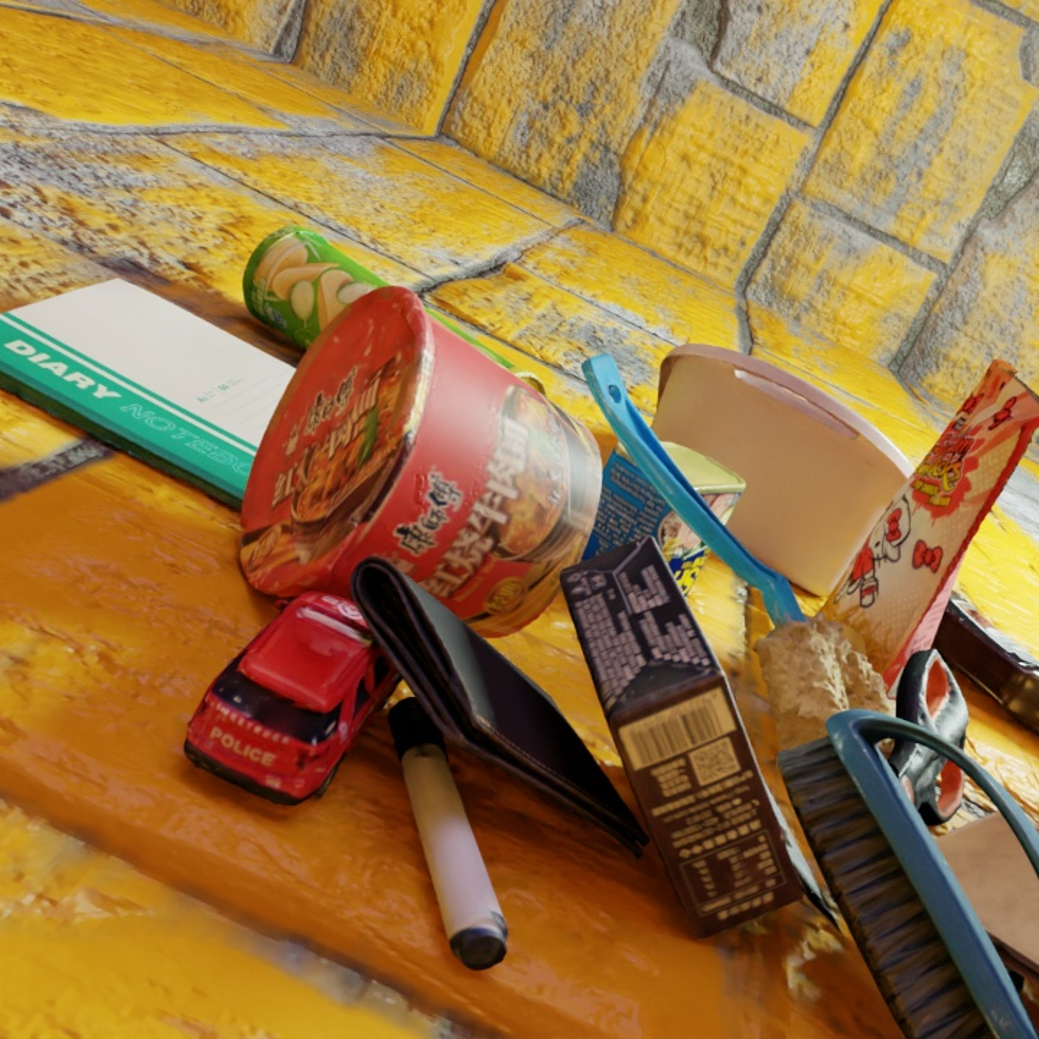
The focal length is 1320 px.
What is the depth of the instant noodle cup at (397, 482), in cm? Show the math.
Opposite edges: (276, 407), (580, 558)
Actual size across the view ≈ 14.7 cm
Size in the image = sqrt((580 - 276)^2 + (558 - 407)^2) = 339 px
Depth = focal length * actual size / size in the image = 1320 * 14.7 / 339 = 57.2 cm
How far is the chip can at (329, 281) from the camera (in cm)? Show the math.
Opposite edges: (286, 227), (540, 389)
Actual size across the view ≈ 19.4 cm
Size in the image = sqrt((540 - 286)^2 + (389 - 227)^2) = 301 px
Depth = focal length * actual size / size in the image = 1320 * 19.4 / 301 = 85.1 cm
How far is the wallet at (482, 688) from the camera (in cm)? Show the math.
Opposite edges: (350, 581), (647, 842)
Actual size across the view ≈ 14.4 cm
Size in the image = sqrt((647 - 350)^2 + (842 - 581)^2) = 395 px
Depth = focal length * actual size / size in the image = 1320 * 14.4 / 395 = 48.1 cm
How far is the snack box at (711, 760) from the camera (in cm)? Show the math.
Opposite edges: (599, 556), (759, 916)
Actual size across the view ≈ 14.7 cm
Size in the image = sqrt((759 - 599)^2 + (916 - 556)^2) = 394 px
Depth = focal length * actual size / size in the image = 1320 * 14.7 / 394 = 49.2 cm
